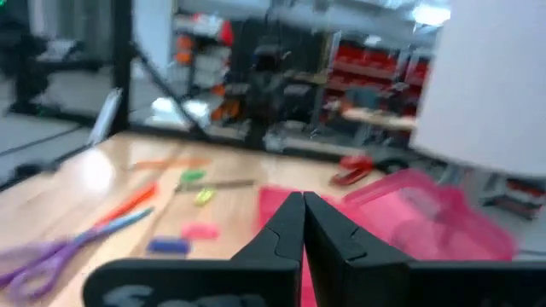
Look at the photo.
If the camera image were flipped horizontally, on which side of the purple-handled scissors at 54,252 would the blue eraser at 173,246 appear, right or left?
1) right
2) left
Answer: 2) left
To have a horizontal scan of the image reach the blue eraser at 173,246 only after the purple-handled scissors at 54,252, should it begin at the right or left edge?
1) left
2) right
Answer: 1) left
